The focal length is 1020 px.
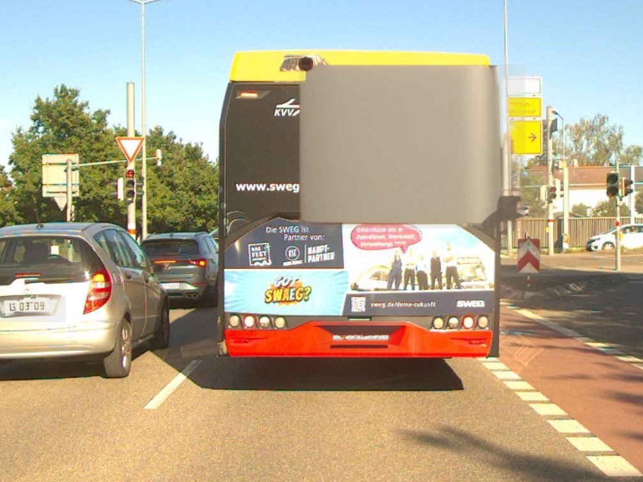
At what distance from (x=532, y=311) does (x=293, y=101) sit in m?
11.0

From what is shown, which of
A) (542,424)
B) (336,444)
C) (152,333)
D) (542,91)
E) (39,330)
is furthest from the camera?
(542,91)

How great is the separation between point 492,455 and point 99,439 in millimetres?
2889

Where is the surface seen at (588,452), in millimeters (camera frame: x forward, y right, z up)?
(7110, 1866, -1409)

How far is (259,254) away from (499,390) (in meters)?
2.67

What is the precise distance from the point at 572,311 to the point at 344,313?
10.8 metres

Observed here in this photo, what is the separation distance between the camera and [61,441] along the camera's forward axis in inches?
301

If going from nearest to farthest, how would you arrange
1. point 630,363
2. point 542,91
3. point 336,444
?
point 336,444 < point 630,363 < point 542,91

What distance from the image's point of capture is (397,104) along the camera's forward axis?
9.00m

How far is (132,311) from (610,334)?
291 inches

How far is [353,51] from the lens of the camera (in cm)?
910

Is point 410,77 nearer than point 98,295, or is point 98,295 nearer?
point 410,77

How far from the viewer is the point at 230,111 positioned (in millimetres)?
8997

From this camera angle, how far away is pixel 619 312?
18.7m

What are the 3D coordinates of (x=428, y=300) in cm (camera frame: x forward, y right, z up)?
(905, 95, -51)

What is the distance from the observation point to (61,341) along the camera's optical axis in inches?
407

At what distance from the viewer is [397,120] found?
9.01 meters

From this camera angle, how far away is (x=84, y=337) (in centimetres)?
1034

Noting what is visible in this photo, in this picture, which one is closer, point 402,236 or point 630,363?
point 402,236

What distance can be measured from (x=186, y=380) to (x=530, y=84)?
22.2 metres

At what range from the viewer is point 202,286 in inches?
765

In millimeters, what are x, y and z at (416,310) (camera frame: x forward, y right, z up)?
(9024, 836, -586)

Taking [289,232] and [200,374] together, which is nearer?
[289,232]
